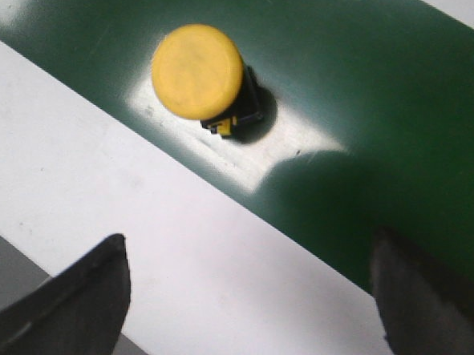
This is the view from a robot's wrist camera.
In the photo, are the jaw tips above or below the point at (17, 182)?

below

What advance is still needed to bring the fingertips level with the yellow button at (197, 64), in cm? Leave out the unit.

6.6

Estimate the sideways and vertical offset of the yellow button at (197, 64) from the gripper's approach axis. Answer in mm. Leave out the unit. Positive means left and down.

[24, -48]

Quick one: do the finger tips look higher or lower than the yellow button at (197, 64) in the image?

lower

